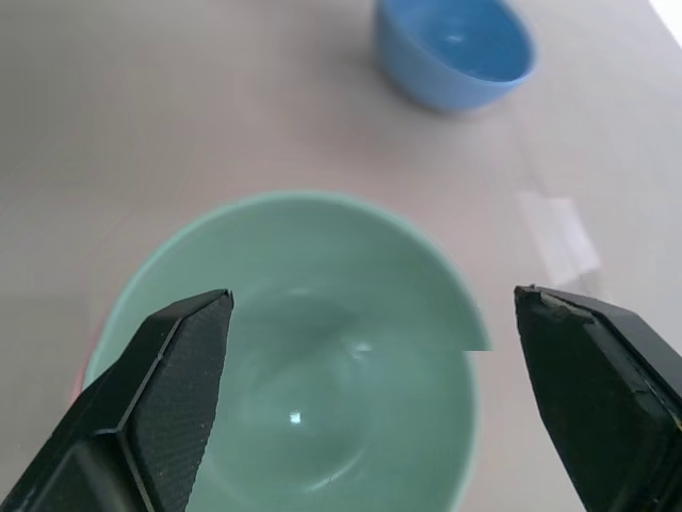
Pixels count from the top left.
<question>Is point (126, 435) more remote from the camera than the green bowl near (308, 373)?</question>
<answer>no</answer>
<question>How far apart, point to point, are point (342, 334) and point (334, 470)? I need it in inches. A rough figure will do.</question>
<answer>That's roughly 2in.</answer>
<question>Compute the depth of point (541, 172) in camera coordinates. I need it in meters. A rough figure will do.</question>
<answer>It's 0.37m away.</answer>
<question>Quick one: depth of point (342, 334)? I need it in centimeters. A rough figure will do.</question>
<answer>It's 18cm away.</answer>
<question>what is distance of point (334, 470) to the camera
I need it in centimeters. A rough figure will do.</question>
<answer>Roughly 16cm from the viewpoint.</answer>
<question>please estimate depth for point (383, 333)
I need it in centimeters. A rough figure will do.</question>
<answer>18cm from the camera.</answer>
